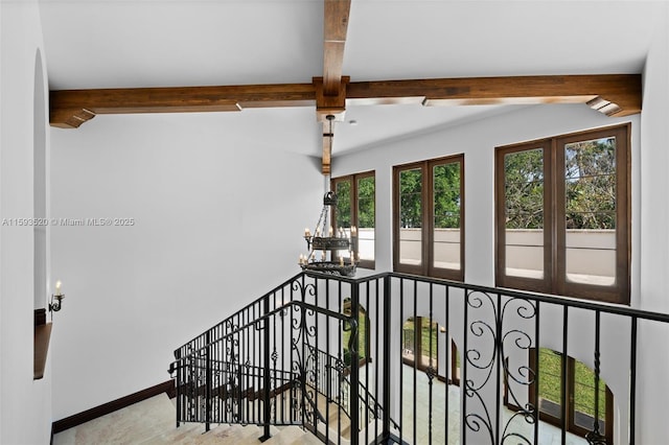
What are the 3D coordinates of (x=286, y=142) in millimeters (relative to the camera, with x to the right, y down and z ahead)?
(-857, -1440, 5438)

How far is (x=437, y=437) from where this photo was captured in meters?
4.73

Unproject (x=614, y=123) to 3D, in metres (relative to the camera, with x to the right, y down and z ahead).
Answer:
(2.98, -1.05, 3.22)

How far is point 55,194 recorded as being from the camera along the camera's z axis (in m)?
3.56

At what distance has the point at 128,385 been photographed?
13.0 feet

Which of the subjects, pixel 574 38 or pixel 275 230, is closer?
pixel 574 38

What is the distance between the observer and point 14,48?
1.54 m

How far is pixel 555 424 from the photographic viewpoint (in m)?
4.52

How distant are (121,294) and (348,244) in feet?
10.4

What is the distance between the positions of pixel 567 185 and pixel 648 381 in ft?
6.95

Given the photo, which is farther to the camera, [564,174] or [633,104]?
[564,174]

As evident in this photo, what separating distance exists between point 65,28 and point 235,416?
12.4 ft

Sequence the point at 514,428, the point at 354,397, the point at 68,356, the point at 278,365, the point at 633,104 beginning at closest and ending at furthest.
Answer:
the point at 354,397 → the point at 633,104 → the point at 68,356 → the point at 514,428 → the point at 278,365

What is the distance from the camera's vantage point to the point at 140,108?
3025mm

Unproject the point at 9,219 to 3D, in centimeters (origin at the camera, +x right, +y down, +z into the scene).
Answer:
(-153, -1, 142)

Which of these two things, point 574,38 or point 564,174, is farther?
point 564,174

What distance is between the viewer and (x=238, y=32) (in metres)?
2.27

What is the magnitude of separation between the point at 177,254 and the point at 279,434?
10.3ft

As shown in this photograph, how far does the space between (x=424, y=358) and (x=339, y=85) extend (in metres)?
5.41

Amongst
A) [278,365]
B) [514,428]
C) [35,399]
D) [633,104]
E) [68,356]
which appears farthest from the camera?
[278,365]

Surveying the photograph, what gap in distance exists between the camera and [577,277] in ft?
11.6

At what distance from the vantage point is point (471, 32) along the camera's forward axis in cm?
226

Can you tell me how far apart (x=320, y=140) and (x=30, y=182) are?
4044 millimetres
